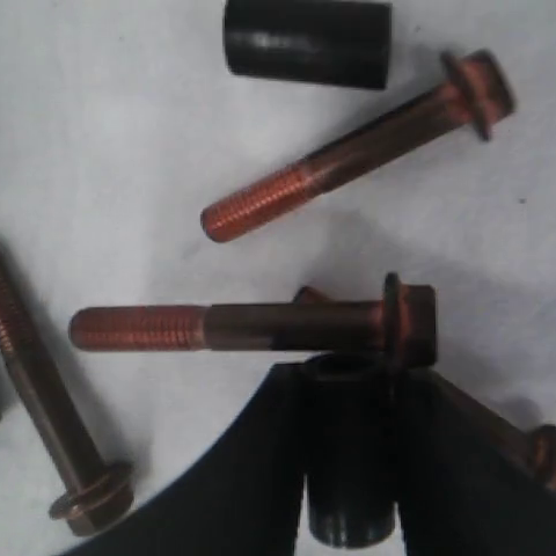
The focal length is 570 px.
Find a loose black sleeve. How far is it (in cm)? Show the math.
Pixel: (308, 43)
Edge pixels: (223, 33), (390, 47)
Size in pixels = √((390 - 223)² + (47 - 33)²) = 168 px
Real size ≈ 3.1 cm
Depth = focal length · real size / size in pixels = 570 · 3.1 / 168 = 10.5 cm
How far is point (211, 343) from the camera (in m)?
0.112
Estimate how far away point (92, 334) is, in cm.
11.6
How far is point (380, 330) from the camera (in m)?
0.107
